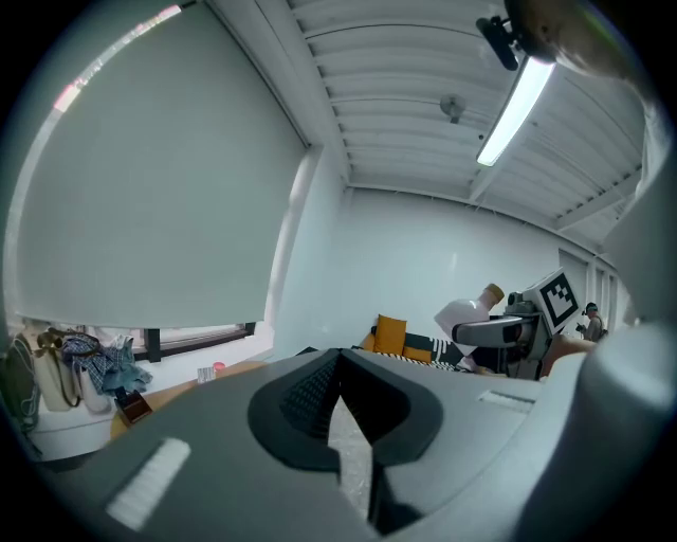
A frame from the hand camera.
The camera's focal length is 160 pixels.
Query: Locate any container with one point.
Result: x=463, y=313
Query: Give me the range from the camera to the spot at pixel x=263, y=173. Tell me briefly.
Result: Its depth is about 113 cm.
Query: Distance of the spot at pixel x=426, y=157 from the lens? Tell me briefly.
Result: The camera is 169 cm from the spot at pixel x=426, y=157.
